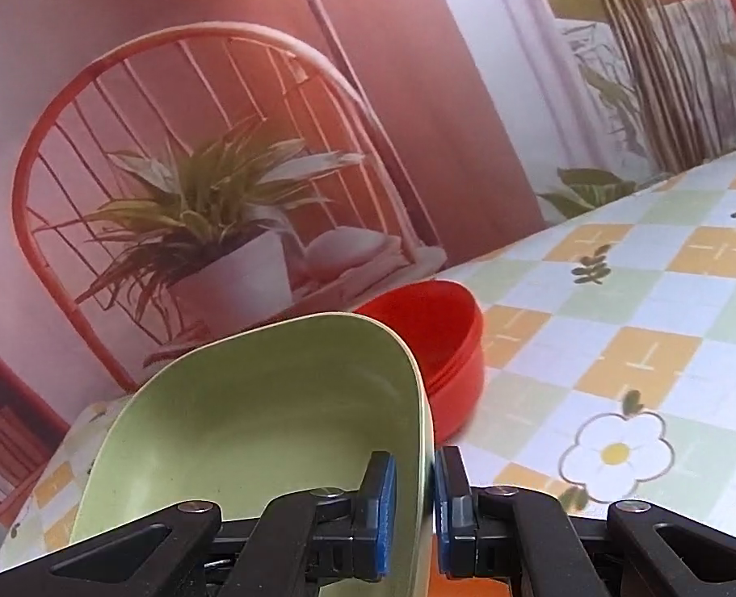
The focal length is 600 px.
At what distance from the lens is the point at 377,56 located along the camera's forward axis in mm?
553

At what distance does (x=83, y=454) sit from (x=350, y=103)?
1.520ft

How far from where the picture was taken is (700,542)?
0.238 ft

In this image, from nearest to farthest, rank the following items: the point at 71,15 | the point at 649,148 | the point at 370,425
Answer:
1. the point at 370,425
2. the point at 71,15
3. the point at 649,148

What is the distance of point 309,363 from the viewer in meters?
0.20

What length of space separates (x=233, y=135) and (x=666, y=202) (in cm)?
41.1

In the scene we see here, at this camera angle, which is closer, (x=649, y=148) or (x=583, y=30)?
(x=583, y=30)

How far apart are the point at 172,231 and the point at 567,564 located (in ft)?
2.04

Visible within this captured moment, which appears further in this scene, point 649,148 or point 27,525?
point 649,148

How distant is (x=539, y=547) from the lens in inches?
2.99

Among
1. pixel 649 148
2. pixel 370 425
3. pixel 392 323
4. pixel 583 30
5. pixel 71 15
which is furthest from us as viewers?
pixel 649 148

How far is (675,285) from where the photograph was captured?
1.155 ft

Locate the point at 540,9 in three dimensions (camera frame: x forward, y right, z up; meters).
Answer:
(0.533, 0.166, 0.290)

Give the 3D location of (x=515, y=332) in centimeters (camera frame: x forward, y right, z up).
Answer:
(40.1, 10.0, -2.3)

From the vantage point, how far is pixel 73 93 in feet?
1.75

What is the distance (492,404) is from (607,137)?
37.8 cm

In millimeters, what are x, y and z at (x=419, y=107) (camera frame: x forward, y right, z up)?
(583, 50, 192)

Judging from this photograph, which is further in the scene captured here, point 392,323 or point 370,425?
point 392,323

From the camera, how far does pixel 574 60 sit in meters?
0.56

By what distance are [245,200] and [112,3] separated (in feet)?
0.83

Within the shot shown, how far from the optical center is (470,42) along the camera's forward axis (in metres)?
0.55

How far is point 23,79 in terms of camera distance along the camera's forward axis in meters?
0.52

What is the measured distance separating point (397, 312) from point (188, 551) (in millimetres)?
328
